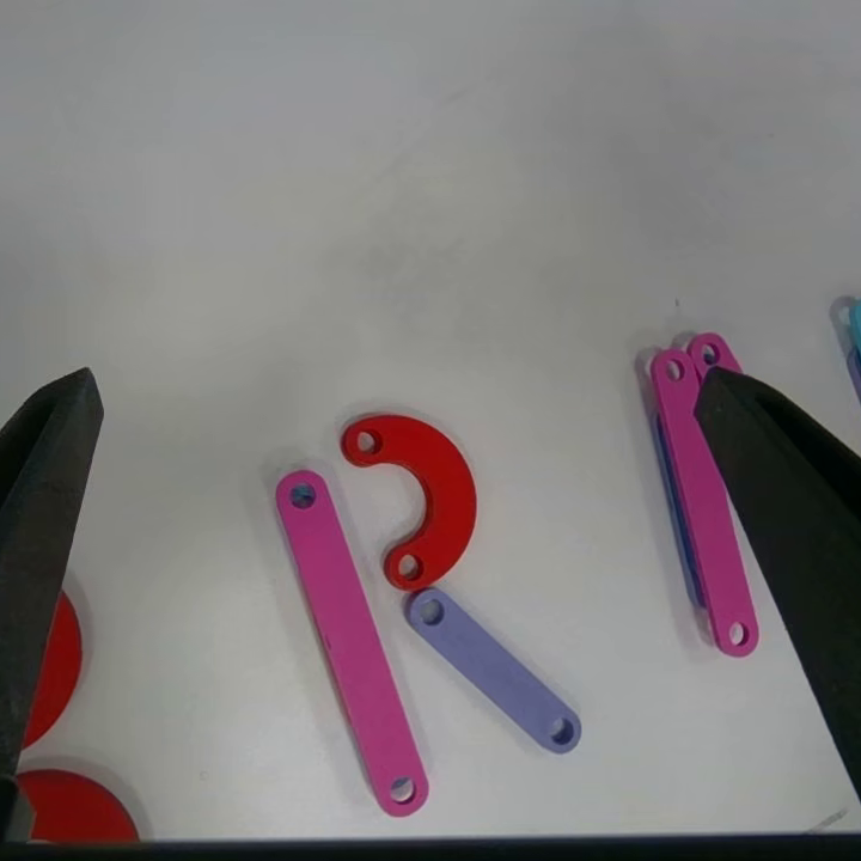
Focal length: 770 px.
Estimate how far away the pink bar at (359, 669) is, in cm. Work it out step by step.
Actual span ≈ 13.2 cm
Edge pixels: (293, 472), (408, 814)
Span in pixels = sqrt((408 - 293)^2 + (814 - 472)^2) = 361 px
Distance = focal length * actual span / span in pixels = 770 * 13.2 / 361 = 28.2 cm
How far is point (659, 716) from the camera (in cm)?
31.5
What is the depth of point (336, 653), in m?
0.282
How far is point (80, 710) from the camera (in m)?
0.268
